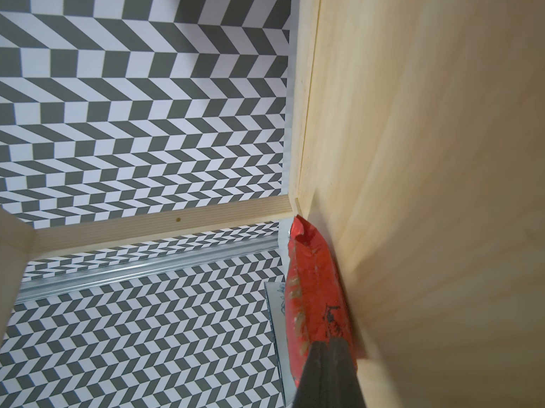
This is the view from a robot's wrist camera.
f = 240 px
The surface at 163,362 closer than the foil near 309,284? No.
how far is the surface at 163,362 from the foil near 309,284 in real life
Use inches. Roughly 24 inches in a straight line.
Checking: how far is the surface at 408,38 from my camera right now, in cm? Somewhere near 5 centimeters.
